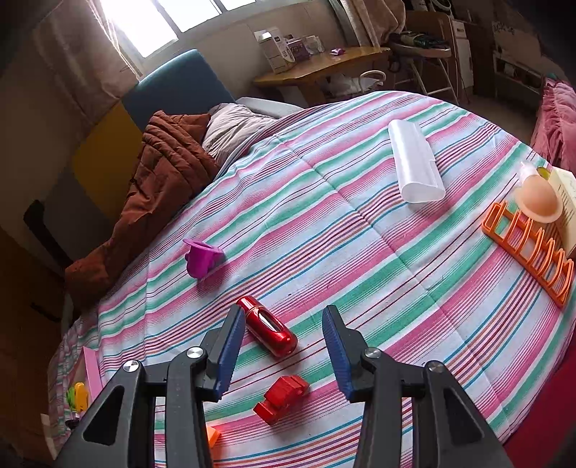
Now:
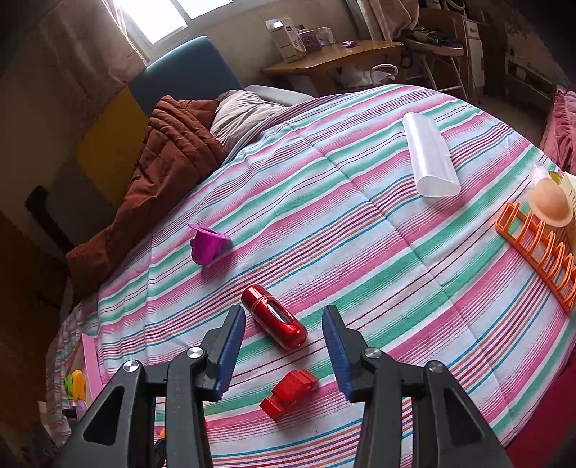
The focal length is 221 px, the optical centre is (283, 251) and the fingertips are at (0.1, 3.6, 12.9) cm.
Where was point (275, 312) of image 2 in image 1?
[266, 322]
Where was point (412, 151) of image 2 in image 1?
[397, 158]
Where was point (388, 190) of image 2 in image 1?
[374, 199]
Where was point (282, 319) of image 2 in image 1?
[273, 328]
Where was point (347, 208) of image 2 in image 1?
[334, 218]
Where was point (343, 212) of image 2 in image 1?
[330, 223]
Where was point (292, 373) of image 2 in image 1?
[283, 379]
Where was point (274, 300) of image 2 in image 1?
[265, 310]
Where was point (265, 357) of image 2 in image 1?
[259, 364]
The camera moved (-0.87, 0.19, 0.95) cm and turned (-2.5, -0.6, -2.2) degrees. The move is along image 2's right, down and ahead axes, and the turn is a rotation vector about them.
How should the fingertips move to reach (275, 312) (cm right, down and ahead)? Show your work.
Match in image 1: (266, 322)
Lens distortion: small
With the camera's turn undone = (266, 322) rotated by (2.5, 0.6, 2.2) degrees = (266, 311)
Shift in x = 266 − 275 = -9 px, too small to triangulate
Depth ≈ 17.8 cm
Right of the camera ≈ -0.6 cm
Down from the camera ≈ 5.1 cm
From the fingertips = (right, down, depth) − fingertips = (-0.6, 5.1, 17.8) − (0.1, 3.6, 12.9) = (-0.7, 1.5, 4.9) cm
Would the fingertips close on that exact spot? no
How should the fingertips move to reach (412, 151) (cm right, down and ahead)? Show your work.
Match in image 1: (397, 158)
Lens distortion: too large to triangulate
Depth ≈ 21.3 cm
Right of the camera ≈ 15.6 cm
Down from the camera ≈ -12.1 cm
From the fingertips = (right, down, depth) − fingertips = (15.6, -12.1, 21.3) − (0.1, 3.6, 12.9) = (15.5, -15.7, 8.4) cm
Would the fingertips close on that exact spot? no
